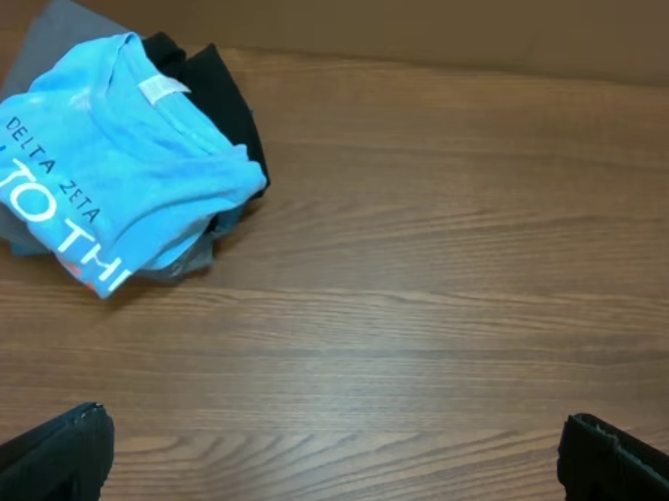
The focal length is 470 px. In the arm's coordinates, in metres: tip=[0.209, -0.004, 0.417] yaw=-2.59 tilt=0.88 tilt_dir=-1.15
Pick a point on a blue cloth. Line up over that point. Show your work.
Blue cloth: pixel (106, 160)
Spot straight below the gripper: (271, 461)
Gap right in the image ≈ -0.175 m
Gap up in the image ≈ 0.258 m
Image right, in the arm's axes = (cos(yaw), sin(yaw)) = (cos(-2.59), sin(-2.59)) = (-0.852, -0.524)
Image up, in the arm's axes = (-sin(yaw), cos(yaw)) = (0.524, -0.852)
Move = gap right · image right + gap up · image up = -0.175 · (-0.852, -0.524) + 0.258 · (0.524, -0.852) = (0.284, -0.128) m
New position = tip + move = (0.209, -0.004) + (0.284, -0.128) = (0.493, -0.132) m
Distance to move = √(0.284² + (-0.128)²) = 0.312 m
Lined up to begin with (within 0.02 m)? 0.312 ≥ 0.02, so no
